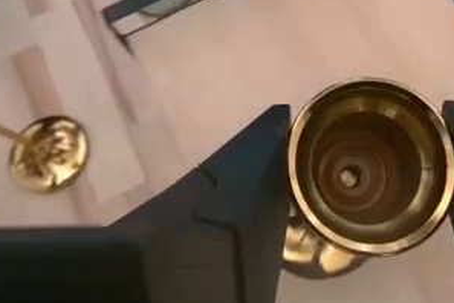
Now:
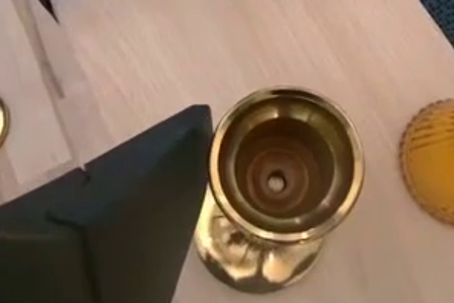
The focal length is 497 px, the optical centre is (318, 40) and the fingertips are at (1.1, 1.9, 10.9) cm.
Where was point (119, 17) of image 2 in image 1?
[189, 49]
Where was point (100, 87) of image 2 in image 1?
[174, 114]
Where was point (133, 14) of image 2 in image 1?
[201, 46]
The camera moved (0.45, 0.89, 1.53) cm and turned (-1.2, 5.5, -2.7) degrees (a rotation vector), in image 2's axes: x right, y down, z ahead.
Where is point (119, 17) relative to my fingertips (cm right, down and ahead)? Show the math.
Match in image 1: (189, 49)
Lens distortion: small
Without the rotation = (189, 49) rotated by (1.2, -5.5, 2.7) degrees = (137, 31)
Disparity in x = 137 − 119 = 18 px
Pixels from centre = 137 − 318 = -181 px
Depth = (focal length × move right − pixels from centre × move ahead) / disparity = (497 × 0.45 − (-181) × 1.53) / 18 = (223.65 − (-276.93)) / 18 = 500.58 / 18 = 27.8 cm
Right of the camera = (x − centre x) × depth / focal length = (119 − 318) × 27.8 / 497 = -11.1 cm
Down from the camera = (y − centre y) × depth / focal length = (17 − 40) × 27.8 / 497 = -1.3 cm
Offset = (right, down, depth) − fingertips = (-11.1, -1.3, 27.8) − (1.1, 1.9, 10.9) = (-12.2, -3.2, 16.9) cm
Between the fingers? no
